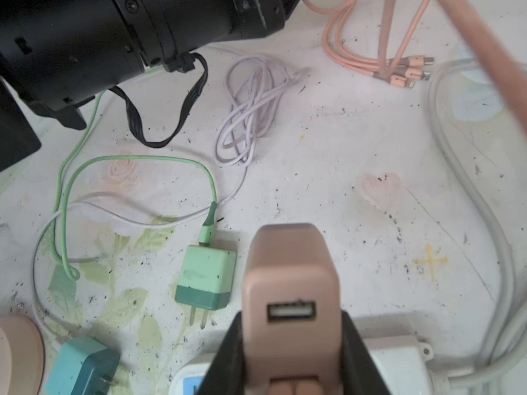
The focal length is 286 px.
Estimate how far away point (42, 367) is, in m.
0.276
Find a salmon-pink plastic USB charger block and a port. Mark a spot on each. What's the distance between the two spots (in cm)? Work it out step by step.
Salmon-pink plastic USB charger block: at (289, 273), depth ≈ 7.3 cm
Port: at (290, 311), depth ≈ 7.4 cm
Gap in the image plane ≈ 1.0 cm
Depth gap = 7.4 − 7.3 = 0.1 cm
Total distance = √(gap in the image plane² + depth gap²) = √(1.0² + 0.1²) = 1.0 cm
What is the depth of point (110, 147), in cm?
33.9
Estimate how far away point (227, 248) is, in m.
0.269
